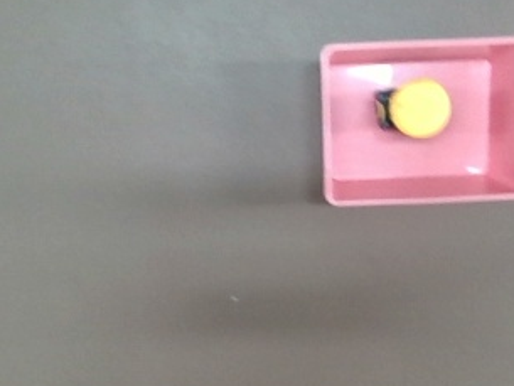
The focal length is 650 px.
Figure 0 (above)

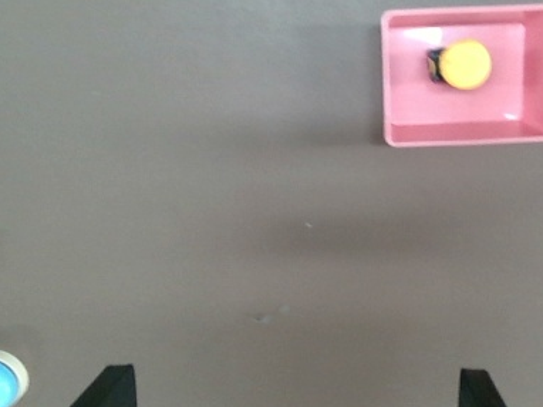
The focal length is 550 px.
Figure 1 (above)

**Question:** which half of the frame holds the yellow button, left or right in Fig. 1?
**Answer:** right

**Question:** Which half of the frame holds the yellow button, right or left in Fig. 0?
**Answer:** right

